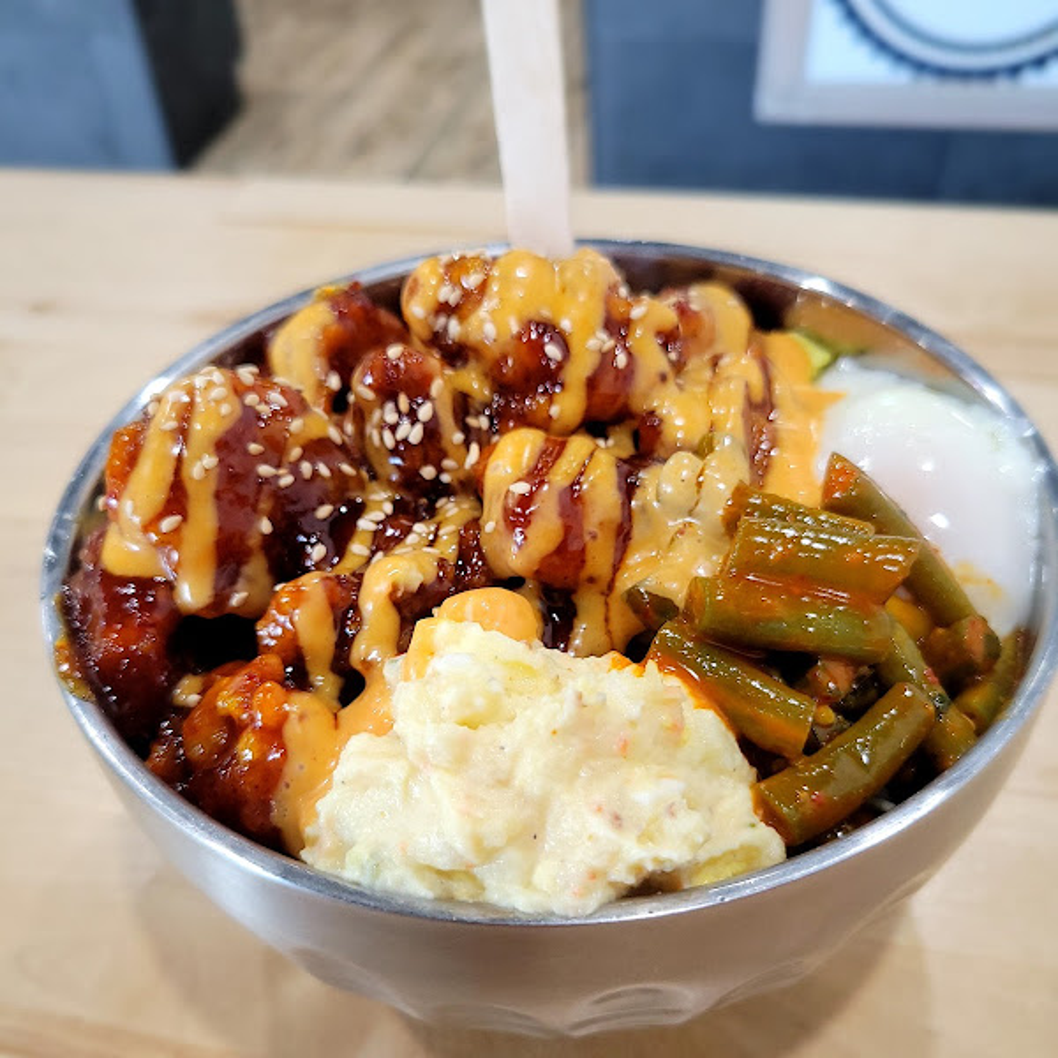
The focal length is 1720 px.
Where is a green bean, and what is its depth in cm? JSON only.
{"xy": [785, 618], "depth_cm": 26.7}
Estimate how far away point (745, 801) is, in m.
0.255
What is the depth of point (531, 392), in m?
0.310
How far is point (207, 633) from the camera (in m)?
0.303
